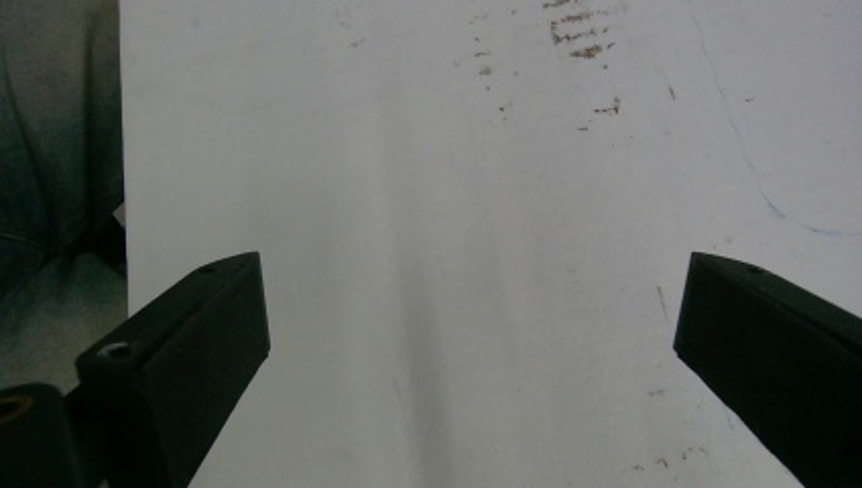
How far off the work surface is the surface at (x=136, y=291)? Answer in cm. 0.0 cm
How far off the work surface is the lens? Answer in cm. 20.1 cm
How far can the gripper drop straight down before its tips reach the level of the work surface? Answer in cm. 9.0 cm
